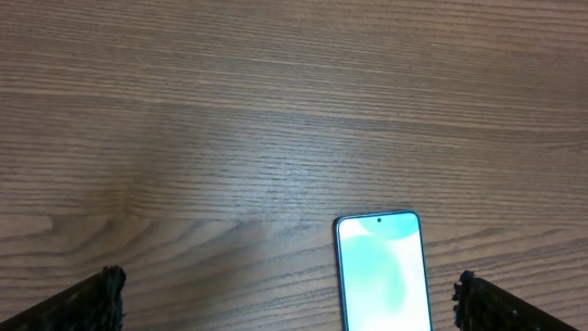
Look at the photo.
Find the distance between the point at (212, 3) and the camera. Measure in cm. 29.3 cm
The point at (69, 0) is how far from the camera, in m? 0.268 m
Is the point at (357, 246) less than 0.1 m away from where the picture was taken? No
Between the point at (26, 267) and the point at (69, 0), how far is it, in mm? 199 mm
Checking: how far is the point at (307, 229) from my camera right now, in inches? 11.3 in
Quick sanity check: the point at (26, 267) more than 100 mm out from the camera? Yes
